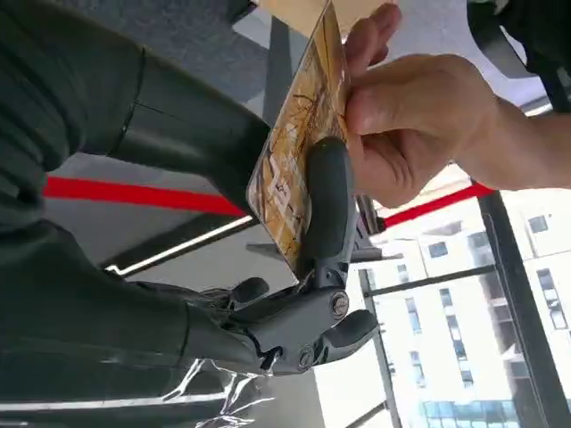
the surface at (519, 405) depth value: 2.80 m
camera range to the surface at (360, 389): 3.19 m
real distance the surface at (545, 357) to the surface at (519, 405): 0.51 m
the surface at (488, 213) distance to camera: 2.89 m
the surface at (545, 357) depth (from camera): 2.57 m
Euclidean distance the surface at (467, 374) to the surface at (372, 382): 0.80 m
